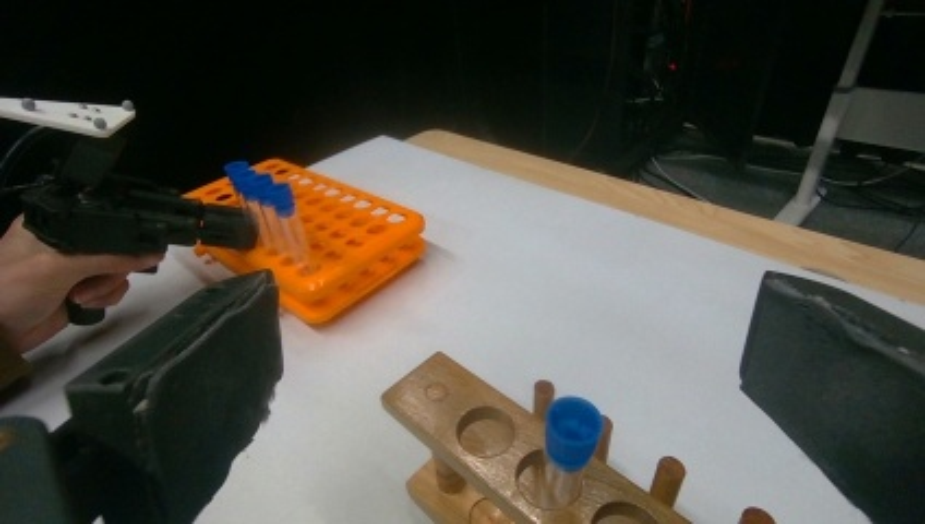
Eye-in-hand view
To end up at the orange rack at (365, 232), should the blue cap at (572, 415) be nudged left or right? Format: JSON
Answer: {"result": "left"}
At a 30 mm opening, is the blue cap at (572, 415) narrow enough for the gripper fingers? Format: JSON
Answer: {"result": true}
Is the blue cap at (572, 415) farther from the camera or closer to it than the orange rack at (365, 232)? Format: JSON
Answer: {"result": "closer"}
